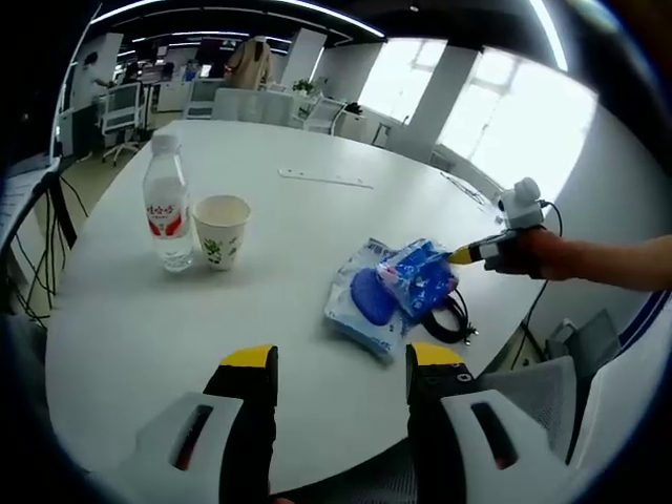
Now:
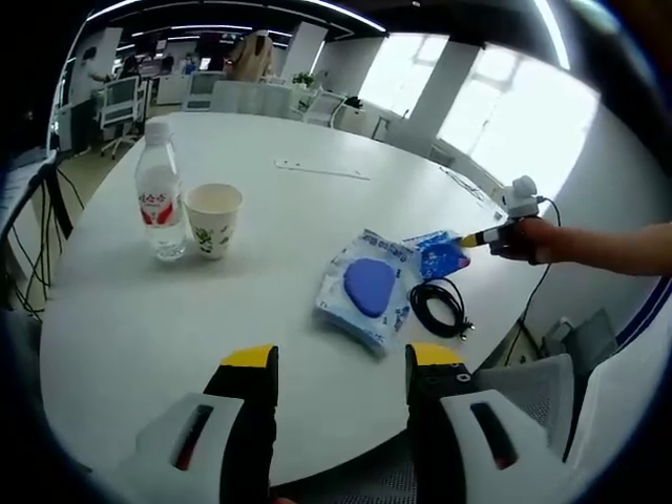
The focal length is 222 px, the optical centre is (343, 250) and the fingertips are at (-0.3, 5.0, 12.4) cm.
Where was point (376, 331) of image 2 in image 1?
[383, 339]
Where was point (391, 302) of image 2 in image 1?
[396, 310]
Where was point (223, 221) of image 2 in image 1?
[231, 233]
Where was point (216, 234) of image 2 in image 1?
[225, 246]
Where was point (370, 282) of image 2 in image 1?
[376, 291]
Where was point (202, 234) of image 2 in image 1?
[210, 245]
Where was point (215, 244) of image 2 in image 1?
[224, 255]
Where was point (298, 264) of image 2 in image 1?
[305, 273]
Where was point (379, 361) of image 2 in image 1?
[386, 368]
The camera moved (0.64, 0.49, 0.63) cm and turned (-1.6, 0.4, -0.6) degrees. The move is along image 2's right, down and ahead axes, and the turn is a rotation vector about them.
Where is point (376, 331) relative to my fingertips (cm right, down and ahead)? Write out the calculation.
In image 1: (383, 339)
Lens distortion: small
Without the rotation = (383, 339) rotated by (1.6, -0.4, 0.6) degrees = (380, 332)
Parallax in x = 380 - 376 = 4 px, too small to triangulate
Estimated depth ≈ 25.8 cm
Right of the camera ≈ 4.1 cm
Down from the camera ≈ 9.9 cm
Offset = (right, down, depth) - fingertips = (4.1, 9.9, 25.8) - (-0.3, 5.0, 12.4) = (4.4, 4.9, 13.4) cm
Is that point where the fingertips would close? no
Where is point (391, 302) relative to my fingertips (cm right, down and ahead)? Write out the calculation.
In image 1: (396, 310)
Lens distortion: small
Without the rotation = (396, 310) rotated by (1.6, -0.4, 0.6) degrees = (393, 304)
Parallax in x = 393 - 391 = 2 px, too small to triangulate
Estimated depth ≈ 30.7 cm
Right of the camera ≈ 6.9 cm
Down from the camera ≈ 7.5 cm
Offset = (right, down, depth) - fingertips = (6.9, 7.5, 30.7) - (-0.3, 5.0, 12.4) = (7.2, 2.5, 18.3) cm
Is that point where the fingertips would close? no
